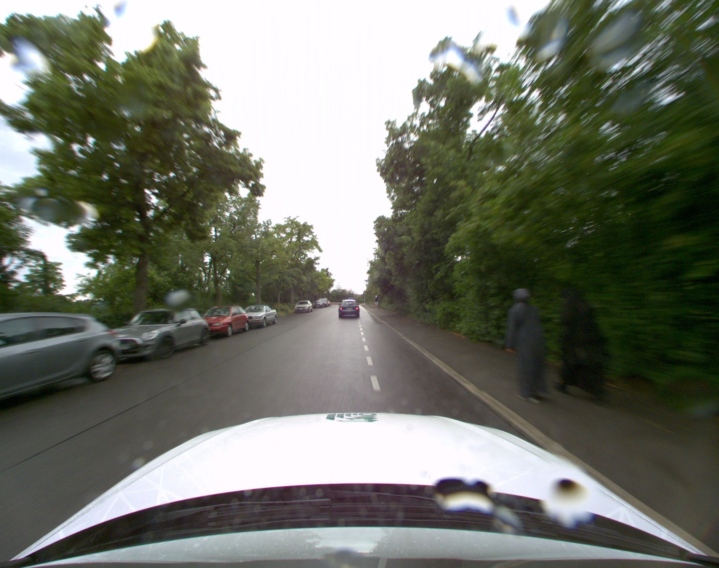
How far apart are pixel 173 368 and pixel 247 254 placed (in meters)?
16.0

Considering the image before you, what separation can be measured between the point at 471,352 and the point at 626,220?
15.5 ft

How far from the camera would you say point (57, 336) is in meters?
5.27

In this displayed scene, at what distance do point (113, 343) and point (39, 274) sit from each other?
19.2m

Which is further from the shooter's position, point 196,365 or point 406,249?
point 406,249

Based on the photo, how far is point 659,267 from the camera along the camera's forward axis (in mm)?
3786

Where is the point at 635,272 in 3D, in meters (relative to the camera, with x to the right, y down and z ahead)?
(3.97, -0.15, 4.63)

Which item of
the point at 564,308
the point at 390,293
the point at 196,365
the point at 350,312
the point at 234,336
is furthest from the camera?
the point at 390,293

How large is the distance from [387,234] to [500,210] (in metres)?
11.8

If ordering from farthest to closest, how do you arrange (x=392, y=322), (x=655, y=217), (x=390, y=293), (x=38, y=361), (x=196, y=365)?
1. (x=390, y=293)
2. (x=392, y=322)
3. (x=196, y=365)
4. (x=38, y=361)
5. (x=655, y=217)

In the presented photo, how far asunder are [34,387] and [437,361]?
24.4 feet

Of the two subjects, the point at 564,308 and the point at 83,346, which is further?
the point at 83,346

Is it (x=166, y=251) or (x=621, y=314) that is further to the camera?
(x=166, y=251)

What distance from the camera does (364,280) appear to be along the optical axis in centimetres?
6403

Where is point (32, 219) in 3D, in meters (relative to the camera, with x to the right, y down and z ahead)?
(-12.59, -2.43, 11.43)

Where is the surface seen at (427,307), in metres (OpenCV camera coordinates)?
(3.19, 1.14, 14.78)

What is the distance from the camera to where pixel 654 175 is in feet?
12.0

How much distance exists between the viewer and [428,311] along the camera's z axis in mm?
16438

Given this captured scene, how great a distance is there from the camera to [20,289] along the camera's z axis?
12.2 meters

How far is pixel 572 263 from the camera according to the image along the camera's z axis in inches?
220

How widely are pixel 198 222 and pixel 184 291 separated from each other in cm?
1388

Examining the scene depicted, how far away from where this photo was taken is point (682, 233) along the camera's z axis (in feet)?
11.5

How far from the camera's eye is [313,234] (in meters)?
40.6
